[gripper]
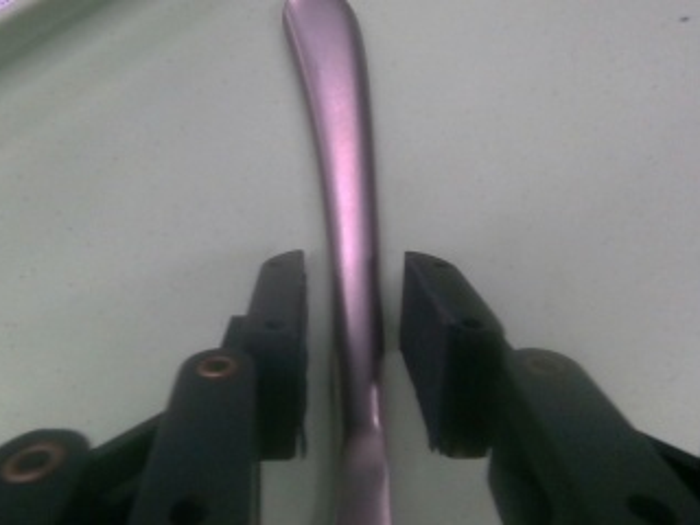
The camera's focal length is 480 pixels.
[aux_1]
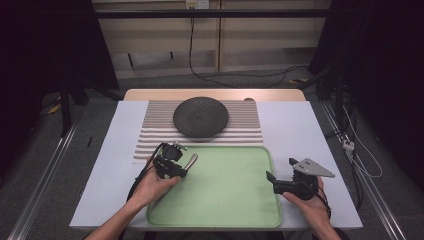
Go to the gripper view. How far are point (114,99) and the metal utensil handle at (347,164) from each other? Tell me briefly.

About 6.0 centimetres, straight-line.

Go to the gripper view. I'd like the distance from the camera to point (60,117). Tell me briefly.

Roughly 10.9 centimetres.

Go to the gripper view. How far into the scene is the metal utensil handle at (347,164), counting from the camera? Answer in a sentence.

It's 10.5 centimetres away.

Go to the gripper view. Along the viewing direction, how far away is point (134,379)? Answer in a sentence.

The depth is 10.7 centimetres.

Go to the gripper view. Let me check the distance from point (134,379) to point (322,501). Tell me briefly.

Just about 5.1 centimetres.

